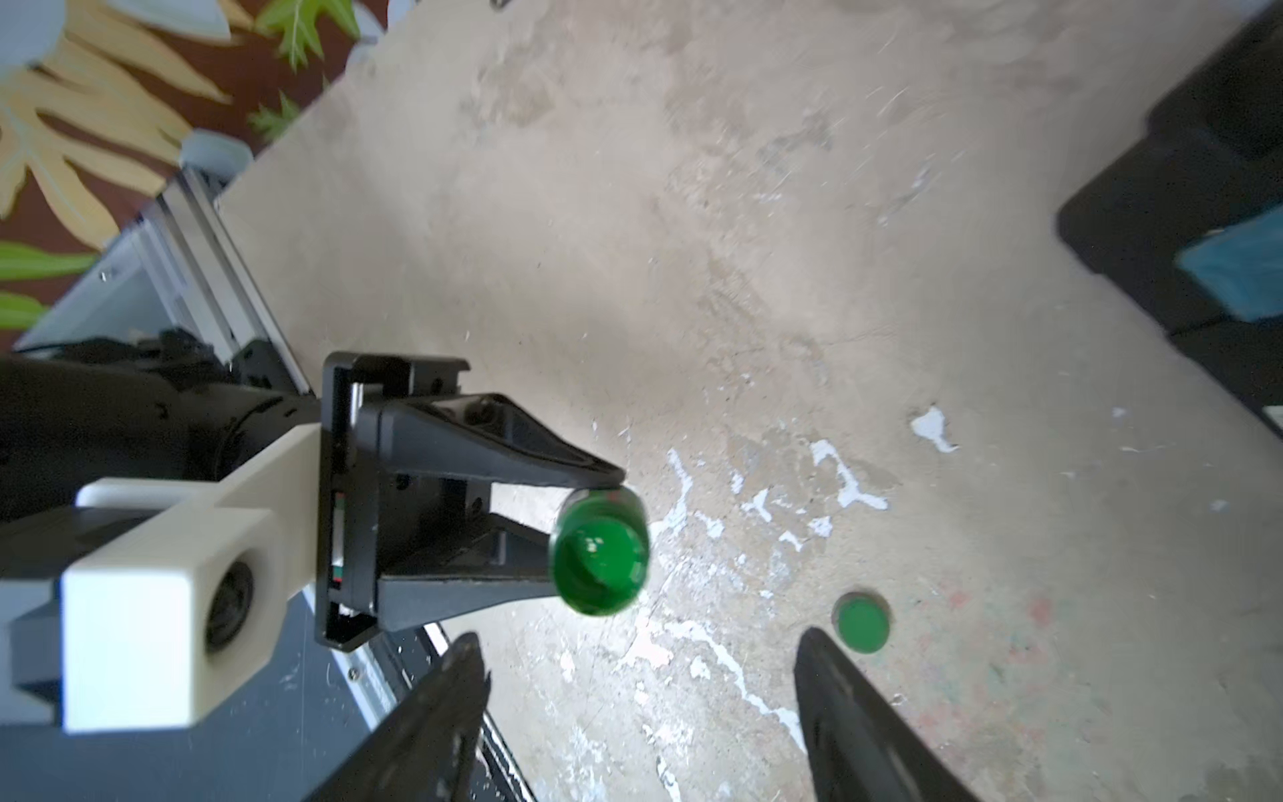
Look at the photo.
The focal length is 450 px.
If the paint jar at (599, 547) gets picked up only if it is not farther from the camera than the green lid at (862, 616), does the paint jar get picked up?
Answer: Yes
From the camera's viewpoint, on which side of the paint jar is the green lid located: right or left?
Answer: Right
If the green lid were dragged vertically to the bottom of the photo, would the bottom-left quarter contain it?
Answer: No
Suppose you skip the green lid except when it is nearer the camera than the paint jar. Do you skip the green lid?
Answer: Yes
